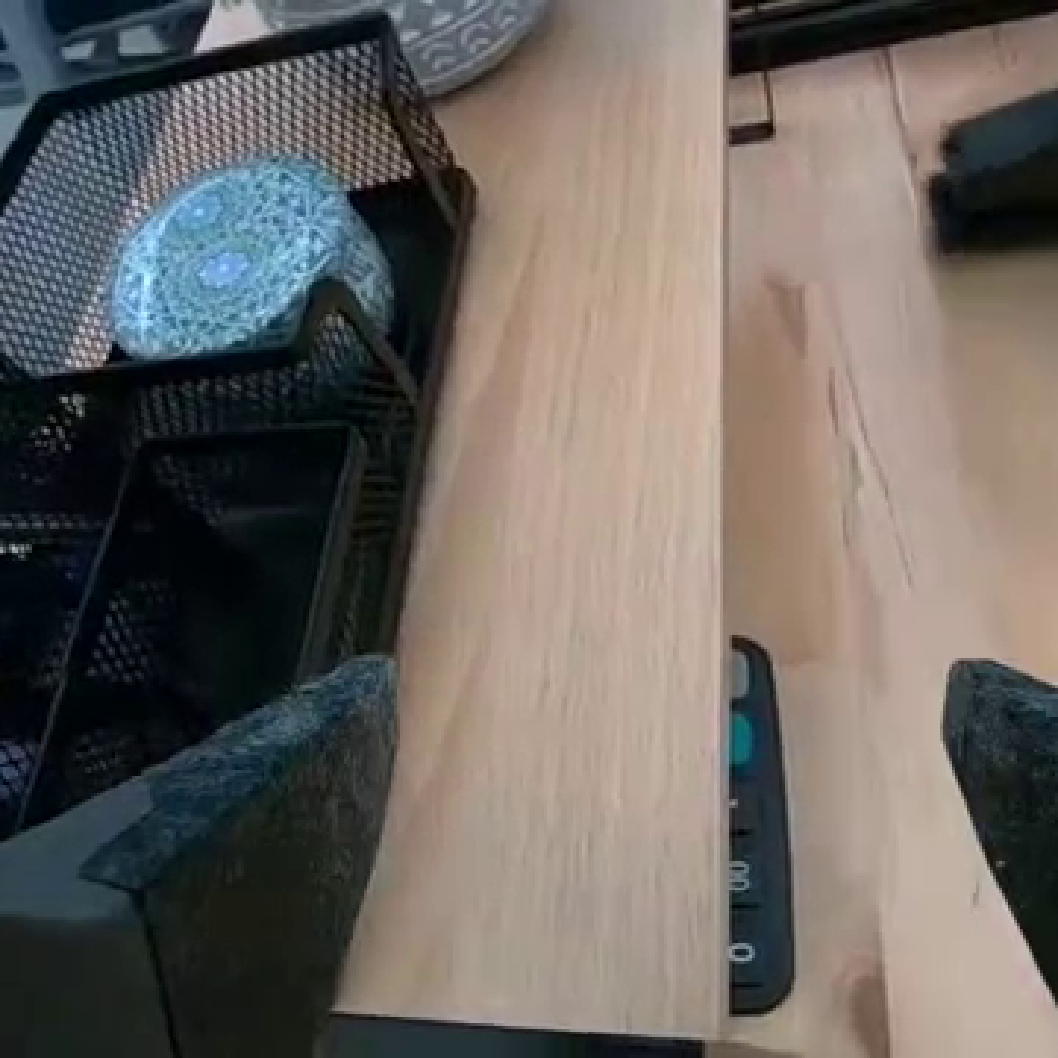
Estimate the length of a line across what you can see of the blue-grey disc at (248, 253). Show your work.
Physical size ≈ 6.2 cm
Opposite edges: (113, 270), (378, 238)
Size in the image = sqrt((378 - 113)^2 + (270 - 238)^2) = 267 px
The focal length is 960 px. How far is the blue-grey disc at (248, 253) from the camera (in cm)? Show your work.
Depth = focal length * physical size / size in the image = 960 * 6.2 / 267 = 22.3 cm
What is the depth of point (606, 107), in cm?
26.9
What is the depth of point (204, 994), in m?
0.066
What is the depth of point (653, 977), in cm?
15.7
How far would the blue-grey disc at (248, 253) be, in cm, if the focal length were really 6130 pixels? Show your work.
Depth = focal length * physical size / size in the image = 6130 * 6.2 / 267 = 142.3 cm
